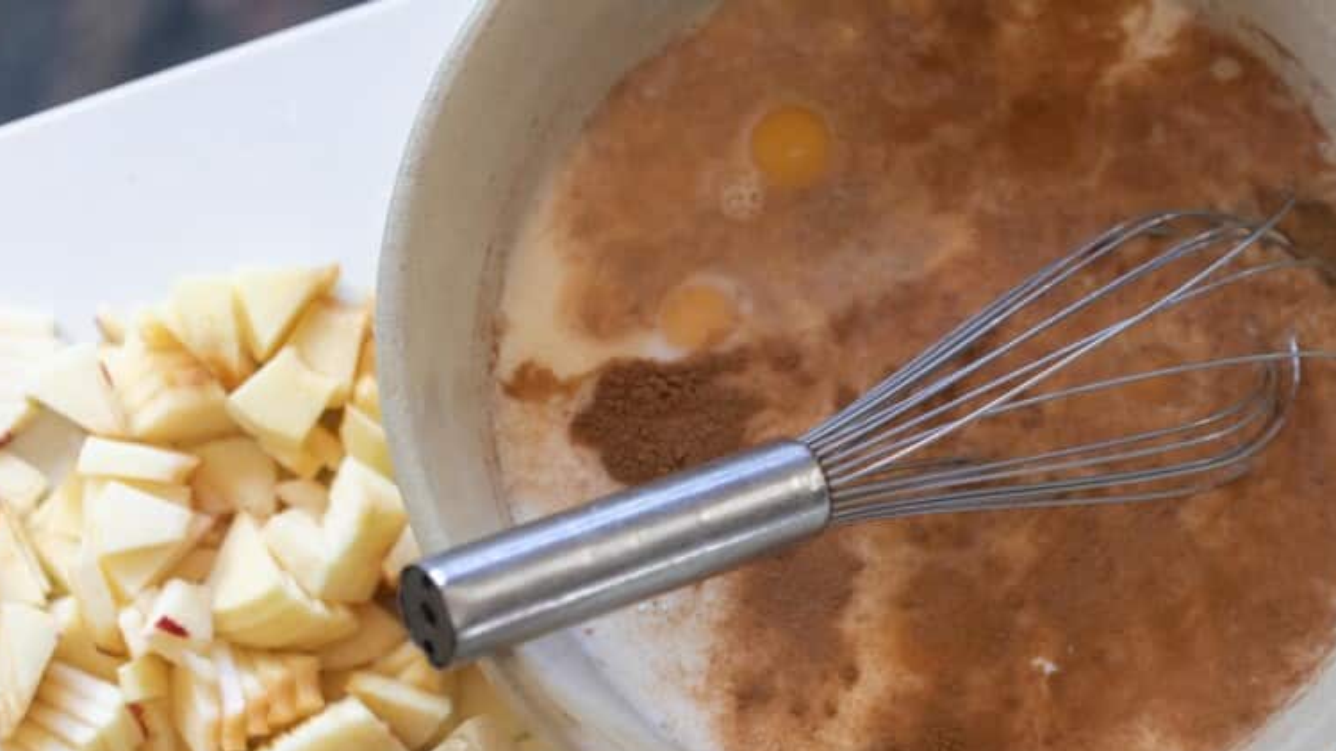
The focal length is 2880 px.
Prompt: How wide does the hand have to open to take the stainless steel whisk handle at (614, 553), in cm? Digits only.
Response: 2.4

Prompt: What is the longest dimension of the stainless steel whisk handle at (614, 553), in cm? Digits only.
Response: 10.4

Prompt: Quick question, how long is the metal whisk at (903, 443), in cm? Digits only.
Response: 26.1

Prompt: Distance of the metal whisk at (903, 443) from the lens, in cm? Digits only.
Response: 77.3

